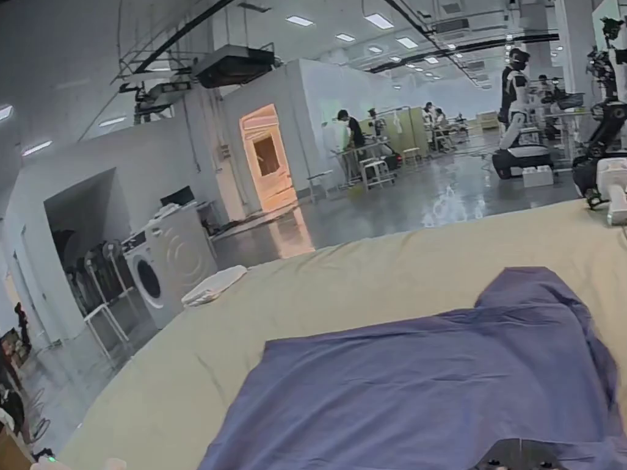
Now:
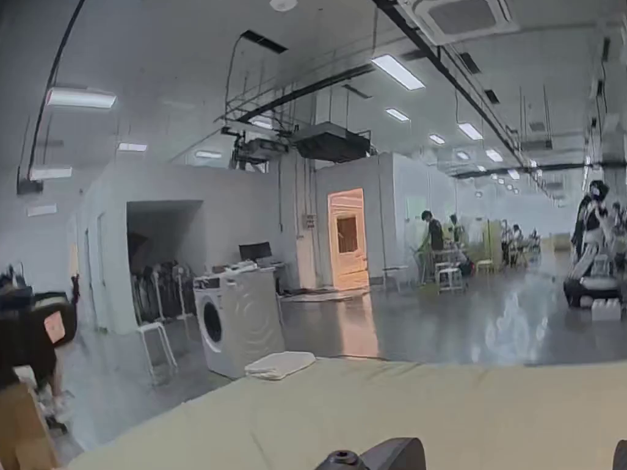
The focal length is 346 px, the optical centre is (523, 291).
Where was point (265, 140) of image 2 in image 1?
[165, 83]
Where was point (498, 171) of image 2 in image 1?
[414, 58]
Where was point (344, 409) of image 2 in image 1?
[276, 300]
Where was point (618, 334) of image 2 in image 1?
[551, 195]
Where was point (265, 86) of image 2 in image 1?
[157, 29]
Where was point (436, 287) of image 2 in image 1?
[364, 184]
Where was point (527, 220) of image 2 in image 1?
[450, 104]
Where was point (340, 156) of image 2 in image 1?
[245, 76]
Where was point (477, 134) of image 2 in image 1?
[387, 23]
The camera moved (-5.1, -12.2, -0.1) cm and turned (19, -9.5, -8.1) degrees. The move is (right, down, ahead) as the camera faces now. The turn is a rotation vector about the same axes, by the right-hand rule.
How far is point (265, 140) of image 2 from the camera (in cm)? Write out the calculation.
Same point in image 1: (165, 83)
Lens distortion: too large to triangulate
Depth ≈ 556.2 cm
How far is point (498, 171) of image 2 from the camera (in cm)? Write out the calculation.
Same point in image 1: (414, 58)
Lens distortion: too large to triangulate
Depth ≈ 737.2 cm
